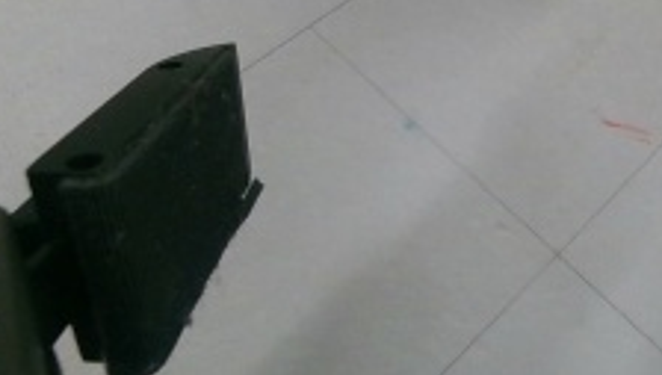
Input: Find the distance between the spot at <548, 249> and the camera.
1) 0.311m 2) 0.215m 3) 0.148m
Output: 3
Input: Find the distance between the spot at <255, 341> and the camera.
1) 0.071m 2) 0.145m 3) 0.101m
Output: 2
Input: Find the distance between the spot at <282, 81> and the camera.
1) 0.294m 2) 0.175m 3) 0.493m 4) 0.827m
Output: 2
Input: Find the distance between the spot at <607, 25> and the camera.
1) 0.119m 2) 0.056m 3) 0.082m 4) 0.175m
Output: 4
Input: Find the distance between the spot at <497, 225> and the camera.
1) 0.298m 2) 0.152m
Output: 2
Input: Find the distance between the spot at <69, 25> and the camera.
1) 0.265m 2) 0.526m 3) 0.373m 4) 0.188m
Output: 4
